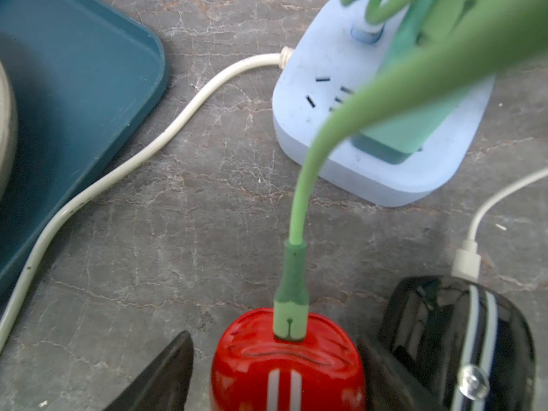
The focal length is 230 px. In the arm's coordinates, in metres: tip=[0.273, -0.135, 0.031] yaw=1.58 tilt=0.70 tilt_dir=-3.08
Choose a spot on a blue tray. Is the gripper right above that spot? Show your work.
Blue tray: at (84, 62)
Where the gripper would land: (276, 339)
Offset right in the picture ≈ -0.140 m
Offset up in the picture ≈ 0.163 m
Picture right, in the arm's axes = (cos(yaw), sin(yaw)) = (cos(1.58), sin(1.58)) = (-0.009, 1.000)
Picture up, in the arm's axes = (-sin(yaw), cos(yaw)) = (-1.000, -0.009)
Move = offset right * picture right + offset up * picture up = -0.140 * (-0.009, 1.000) + 0.163 * (-1.000, -0.009) = (-0.162, -0.141) m
Target = tip + move = (0.273, -0.135) + (-0.162, -0.141) = (0.111, -0.276) m
Distance to move = sqrt((-0.162)^2 + (-0.141)^2) = 0.215 m
Lined up (within 0.02 m)? 0.215 >= 0.02, so no
